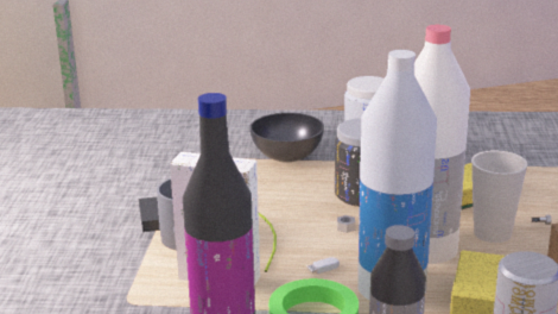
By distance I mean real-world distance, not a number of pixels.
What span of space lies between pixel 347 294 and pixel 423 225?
0.125 m

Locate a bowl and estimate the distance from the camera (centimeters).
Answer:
(286,131), 158.1 centimeters

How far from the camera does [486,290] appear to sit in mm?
1093

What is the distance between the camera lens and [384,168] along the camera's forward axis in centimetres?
106.5

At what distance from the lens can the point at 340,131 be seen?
135.2 centimetres

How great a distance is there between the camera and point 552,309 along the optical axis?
3.236 feet

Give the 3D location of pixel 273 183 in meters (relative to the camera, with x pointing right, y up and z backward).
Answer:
(-0.008, -0.042, -1.451)

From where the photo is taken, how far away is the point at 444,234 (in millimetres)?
1211

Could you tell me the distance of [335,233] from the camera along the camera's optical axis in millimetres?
1305

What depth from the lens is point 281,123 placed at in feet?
5.186

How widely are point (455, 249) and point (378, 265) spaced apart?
0.303m

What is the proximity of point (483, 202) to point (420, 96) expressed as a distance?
264 millimetres

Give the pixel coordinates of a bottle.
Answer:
(219,240)

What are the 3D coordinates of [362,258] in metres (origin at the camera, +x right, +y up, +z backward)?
(0.104, -0.126, -1.141)

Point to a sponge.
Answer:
[475, 289]

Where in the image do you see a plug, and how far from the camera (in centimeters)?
[323,265], 120.8 centimeters

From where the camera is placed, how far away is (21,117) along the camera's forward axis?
1721mm
